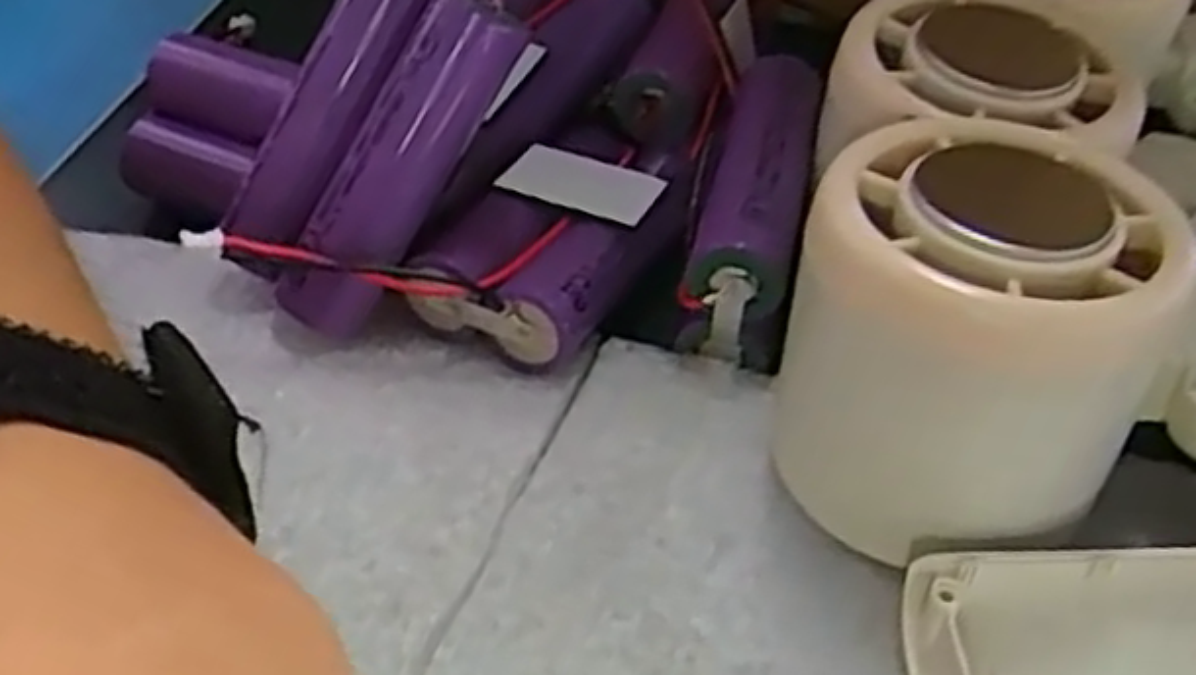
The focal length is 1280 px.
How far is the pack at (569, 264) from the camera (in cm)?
25.2
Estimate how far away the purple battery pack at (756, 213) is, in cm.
25.4
